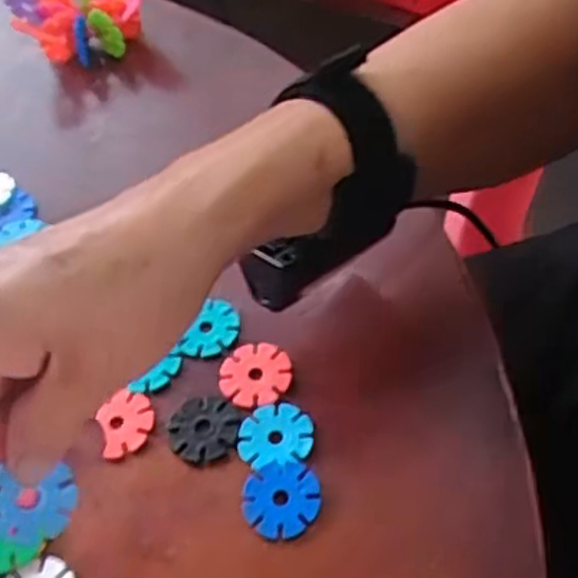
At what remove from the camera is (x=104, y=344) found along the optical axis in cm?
26.3

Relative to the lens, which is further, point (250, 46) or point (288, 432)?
point (250, 46)

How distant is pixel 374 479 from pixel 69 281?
0.158 m

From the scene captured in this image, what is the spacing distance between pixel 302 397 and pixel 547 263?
0.577 ft

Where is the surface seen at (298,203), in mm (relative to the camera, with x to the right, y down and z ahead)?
(3, -30, 287)

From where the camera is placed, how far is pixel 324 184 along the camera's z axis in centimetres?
28.8

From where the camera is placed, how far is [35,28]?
1.627ft

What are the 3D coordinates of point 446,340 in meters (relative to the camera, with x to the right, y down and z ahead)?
(0.074, 0.024, 0.385)

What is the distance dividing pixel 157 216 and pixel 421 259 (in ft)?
0.583

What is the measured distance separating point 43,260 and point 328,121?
0.104 m

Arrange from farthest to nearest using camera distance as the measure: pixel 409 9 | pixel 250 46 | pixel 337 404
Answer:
pixel 409 9
pixel 250 46
pixel 337 404

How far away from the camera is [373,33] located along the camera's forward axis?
864mm

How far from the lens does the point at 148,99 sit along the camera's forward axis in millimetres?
506

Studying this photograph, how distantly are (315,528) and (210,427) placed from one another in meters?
0.065

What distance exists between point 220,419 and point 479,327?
5.06 inches

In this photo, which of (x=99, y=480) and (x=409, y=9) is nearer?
(x=99, y=480)

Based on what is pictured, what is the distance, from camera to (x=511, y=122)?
1.045 feet

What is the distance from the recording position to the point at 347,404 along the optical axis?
36.6 centimetres

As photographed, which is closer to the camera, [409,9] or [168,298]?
[168,298]

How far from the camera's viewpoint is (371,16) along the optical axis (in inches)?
33.58

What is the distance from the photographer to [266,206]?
0.906ft

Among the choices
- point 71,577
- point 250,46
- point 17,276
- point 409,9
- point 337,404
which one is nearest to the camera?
point 17,276

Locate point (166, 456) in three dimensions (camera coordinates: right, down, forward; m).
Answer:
(-0.053, 0.073, 0.360)
